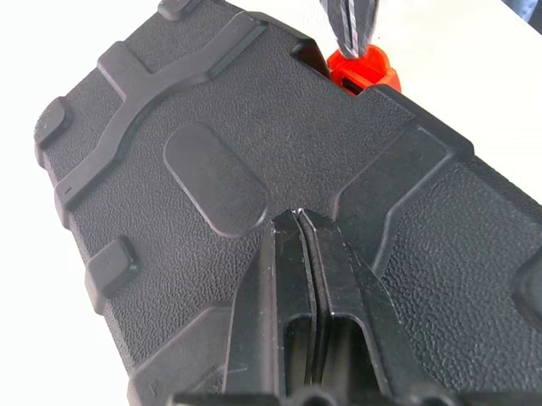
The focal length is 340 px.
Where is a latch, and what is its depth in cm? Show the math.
Pixel: (362, 69)
Edges: (330, 70), (393, 68)
Span in the image = sqrt((393 - 330)^2 + (70 - 68)^2) = 63 px
True span: about 2.2 cm
Distance from the camera = focal length * true span / span in the image = 340 * 2.2 / 63 = 11.9 cm
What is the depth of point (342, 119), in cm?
12.1
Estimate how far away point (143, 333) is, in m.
0.112
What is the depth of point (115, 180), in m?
0.155
